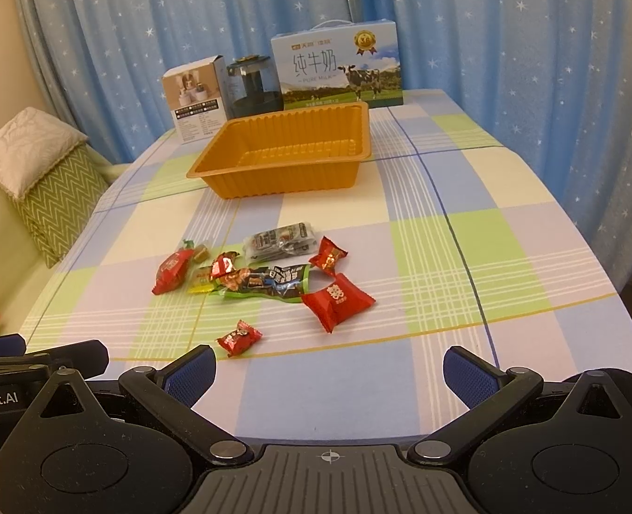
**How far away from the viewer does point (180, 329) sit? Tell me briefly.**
From where the picture was taken, point (180, 329) is about 14.0 inches away.

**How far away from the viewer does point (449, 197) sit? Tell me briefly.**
From where the picture was taken, point (449, 197) is about 17.6 inches away.

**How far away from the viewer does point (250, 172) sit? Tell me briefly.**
From where the picture was taken, point (250, 172) is about 18.9 inches away.

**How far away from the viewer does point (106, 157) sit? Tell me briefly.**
From where the picture was taken, point (106, 157) is about 56.7 inches away.

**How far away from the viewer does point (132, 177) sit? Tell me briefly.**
From where the picture was taken, point (132, 177) is about 27.8 inches away.

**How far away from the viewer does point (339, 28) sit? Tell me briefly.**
From where the picture was taken, point (339, 28) is about 25.0 inches away.

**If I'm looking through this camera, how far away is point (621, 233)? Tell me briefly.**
The range from the camera to point (621, 233) is 33.5 inches.

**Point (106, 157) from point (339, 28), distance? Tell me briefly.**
A string stretched from point (106, 157) to point (339, 28) would measure 52.8 inches.

